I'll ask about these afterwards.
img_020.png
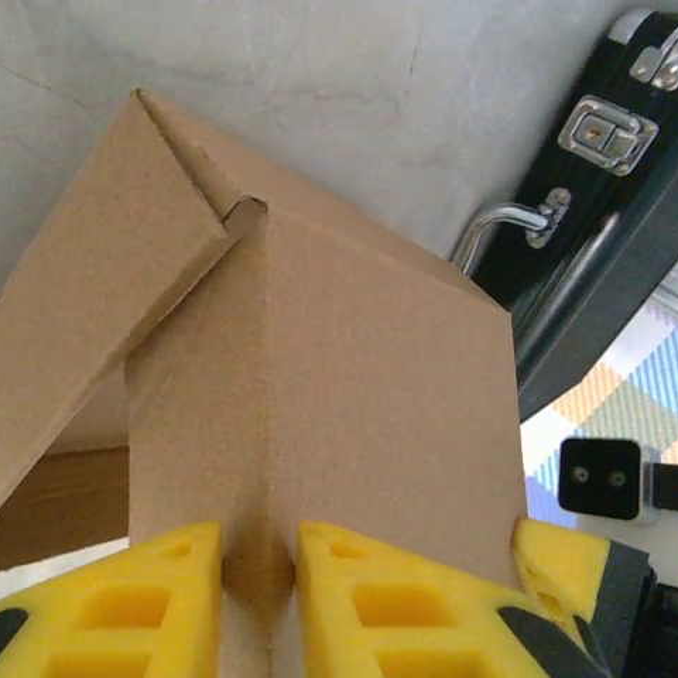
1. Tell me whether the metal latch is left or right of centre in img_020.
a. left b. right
b.
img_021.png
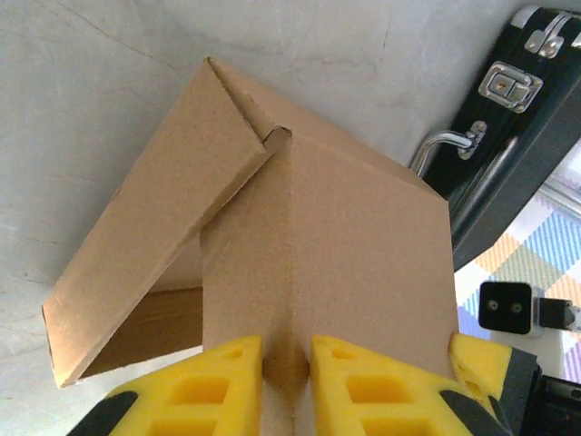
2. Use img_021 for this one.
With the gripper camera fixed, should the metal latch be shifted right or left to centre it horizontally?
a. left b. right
a.
